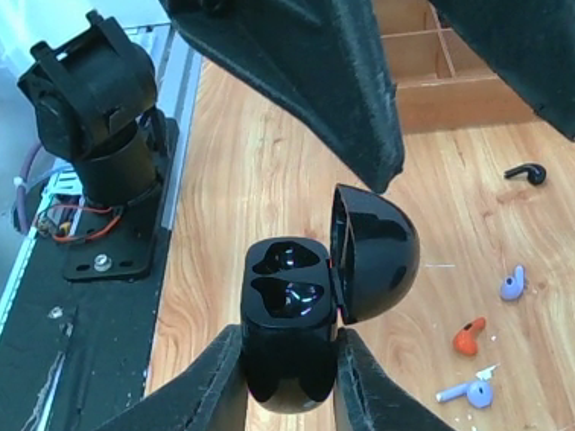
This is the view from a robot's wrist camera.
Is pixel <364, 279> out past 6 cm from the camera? Yes.
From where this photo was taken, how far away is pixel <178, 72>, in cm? Around 67.8 cm.
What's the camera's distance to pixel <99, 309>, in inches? Around 17.6 in.
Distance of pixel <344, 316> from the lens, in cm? Around 12.4 cm.
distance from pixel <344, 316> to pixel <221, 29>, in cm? Around 8.3 cm.
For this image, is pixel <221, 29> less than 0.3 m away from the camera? Yes.
